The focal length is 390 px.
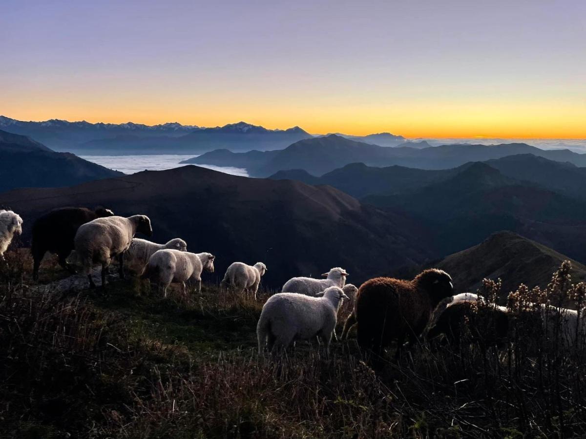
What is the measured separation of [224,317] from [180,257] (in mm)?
3589

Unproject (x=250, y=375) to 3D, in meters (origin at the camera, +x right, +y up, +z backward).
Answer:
(-0.51, -1.89, -4.71)

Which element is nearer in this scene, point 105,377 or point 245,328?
point 105,377

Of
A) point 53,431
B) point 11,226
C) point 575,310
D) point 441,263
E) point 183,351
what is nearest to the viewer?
point 53,431

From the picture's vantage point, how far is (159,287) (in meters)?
10.9

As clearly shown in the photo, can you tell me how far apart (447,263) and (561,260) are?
83.0ft

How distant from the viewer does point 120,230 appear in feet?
34.6

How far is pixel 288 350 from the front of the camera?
23.9 ft

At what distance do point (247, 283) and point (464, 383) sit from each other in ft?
34.5

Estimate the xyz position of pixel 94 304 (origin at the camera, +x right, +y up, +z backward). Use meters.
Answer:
(-4.43, -1.89, -8.67)

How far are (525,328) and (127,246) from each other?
391 inches

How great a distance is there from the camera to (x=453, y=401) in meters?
4.39

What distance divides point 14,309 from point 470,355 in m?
5.41

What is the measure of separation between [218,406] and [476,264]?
6527 cm

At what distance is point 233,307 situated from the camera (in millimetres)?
9789

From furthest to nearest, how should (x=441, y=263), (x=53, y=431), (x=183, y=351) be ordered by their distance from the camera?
1. (x=441, y=263)
2. (x=183, y=351)
3. (x=53, y=431)

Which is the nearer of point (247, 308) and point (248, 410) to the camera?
point (248, 410)

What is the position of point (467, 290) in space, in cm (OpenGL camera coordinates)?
(2291, -935, -5125)

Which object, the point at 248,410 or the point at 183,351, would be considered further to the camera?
the point at 183,351

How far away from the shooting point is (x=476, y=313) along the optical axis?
4391mm

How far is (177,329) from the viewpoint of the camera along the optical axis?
8102 millimetres

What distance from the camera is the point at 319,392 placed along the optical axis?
199 inches

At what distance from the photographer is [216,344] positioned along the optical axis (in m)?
7.67
